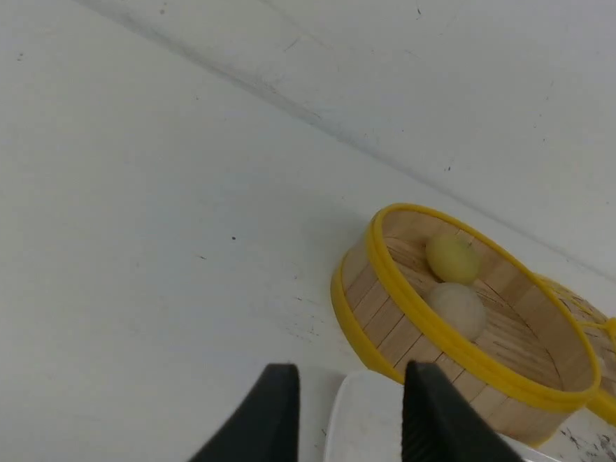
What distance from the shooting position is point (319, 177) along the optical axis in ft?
2.260

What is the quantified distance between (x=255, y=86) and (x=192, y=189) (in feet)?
1.000

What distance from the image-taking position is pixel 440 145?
84.5cm

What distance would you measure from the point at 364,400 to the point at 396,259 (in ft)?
0.609

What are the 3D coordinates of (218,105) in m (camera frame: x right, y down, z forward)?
(-0.098, -0.138, 0.699)

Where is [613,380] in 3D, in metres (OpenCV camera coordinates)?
(0.303, 0.148, 0.616)

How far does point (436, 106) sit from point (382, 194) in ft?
0.514

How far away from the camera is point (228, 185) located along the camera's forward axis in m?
0.568

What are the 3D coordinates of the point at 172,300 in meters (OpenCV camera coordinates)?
(-0.087, 0.045, 0.408)

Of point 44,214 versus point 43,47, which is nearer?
point 44,214

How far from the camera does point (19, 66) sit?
538 mm

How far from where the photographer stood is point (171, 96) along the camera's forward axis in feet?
2.131

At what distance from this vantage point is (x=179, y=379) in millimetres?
358

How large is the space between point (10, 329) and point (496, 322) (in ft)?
1.339

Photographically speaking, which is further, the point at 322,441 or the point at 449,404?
the point at 322,441

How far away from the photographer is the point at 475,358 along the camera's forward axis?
0.430 meters

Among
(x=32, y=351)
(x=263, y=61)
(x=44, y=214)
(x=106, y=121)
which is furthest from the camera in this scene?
(x=263, y=61)

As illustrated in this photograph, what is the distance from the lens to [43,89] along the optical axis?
529 mm

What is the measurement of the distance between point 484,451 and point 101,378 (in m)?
0.284

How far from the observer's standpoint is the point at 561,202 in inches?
35.40

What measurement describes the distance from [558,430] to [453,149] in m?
0.423

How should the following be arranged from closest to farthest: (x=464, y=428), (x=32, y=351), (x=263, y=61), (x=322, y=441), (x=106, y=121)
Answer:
(x=464, y=428) < (x=32, y=351) < (x=322, y=441) < (x=106, y=121) < (x=263, y=61)
